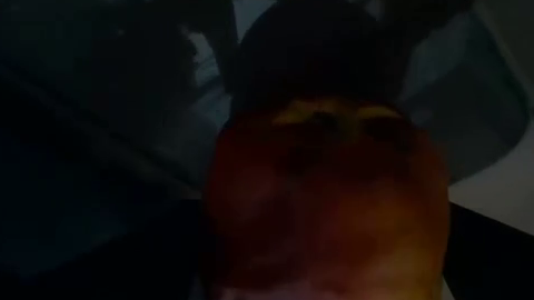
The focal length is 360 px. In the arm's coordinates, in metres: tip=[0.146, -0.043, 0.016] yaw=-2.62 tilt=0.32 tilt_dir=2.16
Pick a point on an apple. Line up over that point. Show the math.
Apple: pixel (326, 227)
Spot straight below the gripper: (314, 146)
Gap right in the picture ≈ -0.003 m
Gap up in the picture ≈ 0.025 m (measured in the arm's xy plane; from this camera angle, the point appears below the landing spot)
Picture right, in the arm's axes = (cos(yaw), sin(yaw)) = (cos(-2.62), sin(-2.62)) = (-0.867, -0.498)
Picture up, in the arm's axes = (-sin(yaw), cos(yaw)) = (0.498, -0.867)
Move = gap right * picture right + gap up * picture up = -0.003 * (-0.867, -0.498) + 0.025 * (0.498, -0.867) = (0.015, -0.020) m
Goal = tip + move = (0.146, -0.043) + (0.015, -0.020) = (0.161, -0.063) m
Length of the move = sqrt(0.015^2 + (-0.020)^2) = 0.025 m
Already lined up (within 0.02 m)? 0.025 >= 0.02, so no
